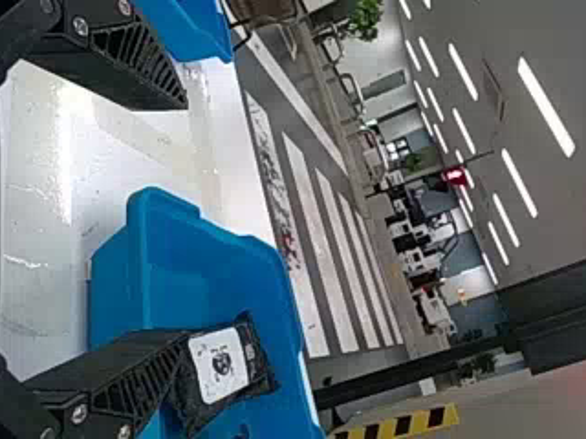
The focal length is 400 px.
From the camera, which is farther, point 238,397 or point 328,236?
point 328,236

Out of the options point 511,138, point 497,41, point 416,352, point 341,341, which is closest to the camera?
point 341,341

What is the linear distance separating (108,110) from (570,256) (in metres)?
6.05

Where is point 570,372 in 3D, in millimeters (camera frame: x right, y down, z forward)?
(1406, 779, 1876)

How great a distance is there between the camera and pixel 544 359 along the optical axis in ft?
4.64

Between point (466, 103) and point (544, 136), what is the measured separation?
7.320 feet

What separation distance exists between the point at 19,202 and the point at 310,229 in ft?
11.15

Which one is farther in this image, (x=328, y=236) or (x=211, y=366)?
(x=328, y=236)

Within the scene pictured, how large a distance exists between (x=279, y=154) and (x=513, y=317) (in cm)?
256.7

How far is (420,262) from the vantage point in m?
8.33

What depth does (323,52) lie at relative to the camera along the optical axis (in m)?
7.47

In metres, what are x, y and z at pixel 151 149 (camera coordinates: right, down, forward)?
(-0.159, -0.080, 0.467)

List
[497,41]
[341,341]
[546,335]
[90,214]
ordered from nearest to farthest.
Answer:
[90,214] → [546,335] → [341,341] → [497,41]

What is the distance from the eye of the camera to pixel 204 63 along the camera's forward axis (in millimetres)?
717

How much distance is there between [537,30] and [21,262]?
463.4cm

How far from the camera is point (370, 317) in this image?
4.67 metres

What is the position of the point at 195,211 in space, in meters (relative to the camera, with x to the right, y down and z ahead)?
(-0.084, -0.007, 0.354)

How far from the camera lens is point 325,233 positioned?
4111mm

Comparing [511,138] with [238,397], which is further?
[511,138]

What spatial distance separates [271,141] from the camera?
3.57 meters

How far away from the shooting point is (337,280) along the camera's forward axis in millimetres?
3900

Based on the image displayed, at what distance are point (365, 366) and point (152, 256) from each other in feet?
12.12

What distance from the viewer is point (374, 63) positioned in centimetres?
730.1
